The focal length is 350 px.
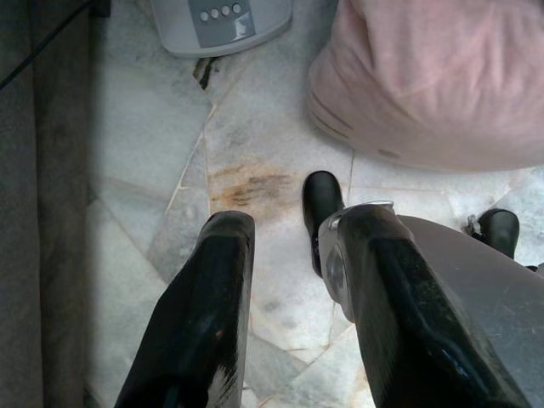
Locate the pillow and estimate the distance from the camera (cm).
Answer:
(433, 76), 31.9 cm

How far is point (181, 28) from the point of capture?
56.5 cm

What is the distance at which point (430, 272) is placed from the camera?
0.216 ft

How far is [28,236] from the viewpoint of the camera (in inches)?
15.92

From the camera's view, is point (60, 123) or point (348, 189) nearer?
point (60, 123)

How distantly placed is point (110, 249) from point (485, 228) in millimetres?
702

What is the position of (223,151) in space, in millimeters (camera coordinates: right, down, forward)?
(-93, -92, 641)

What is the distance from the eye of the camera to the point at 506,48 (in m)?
0.299

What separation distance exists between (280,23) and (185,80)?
19.6cm

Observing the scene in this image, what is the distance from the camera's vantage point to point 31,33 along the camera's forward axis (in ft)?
1.221

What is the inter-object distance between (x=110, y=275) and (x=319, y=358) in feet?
1.413

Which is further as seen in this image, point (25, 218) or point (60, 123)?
point (60, 123)

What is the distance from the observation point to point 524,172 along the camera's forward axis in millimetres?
616

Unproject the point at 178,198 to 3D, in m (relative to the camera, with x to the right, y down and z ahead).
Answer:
(-0.179, -0.005, 0.650)

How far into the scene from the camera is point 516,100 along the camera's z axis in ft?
1.049

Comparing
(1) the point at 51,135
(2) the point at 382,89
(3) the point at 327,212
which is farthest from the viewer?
(3) the point at 327,212

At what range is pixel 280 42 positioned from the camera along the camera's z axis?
24.08 inches

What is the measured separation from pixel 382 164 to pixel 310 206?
153 millimetres
